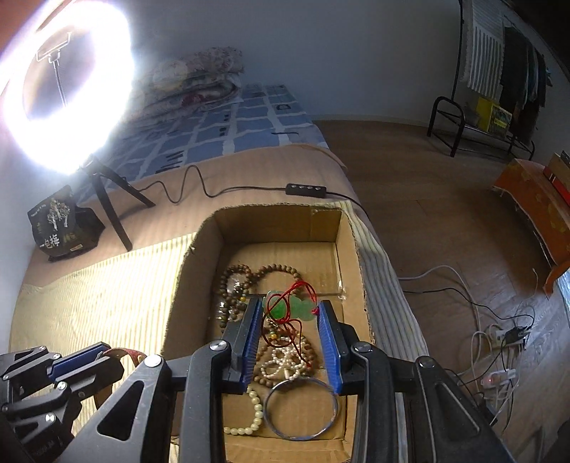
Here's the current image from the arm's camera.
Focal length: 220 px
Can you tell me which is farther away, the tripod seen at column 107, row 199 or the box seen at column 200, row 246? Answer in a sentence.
The more distant is the tripod.
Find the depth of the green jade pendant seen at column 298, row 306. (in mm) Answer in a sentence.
The green jade pendant seen at column 298, row 306 sits about 120 mm away.
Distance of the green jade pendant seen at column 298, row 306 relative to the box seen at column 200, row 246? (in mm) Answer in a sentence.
My estimate is 166 mm.
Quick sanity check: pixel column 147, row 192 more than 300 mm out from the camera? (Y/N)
Y
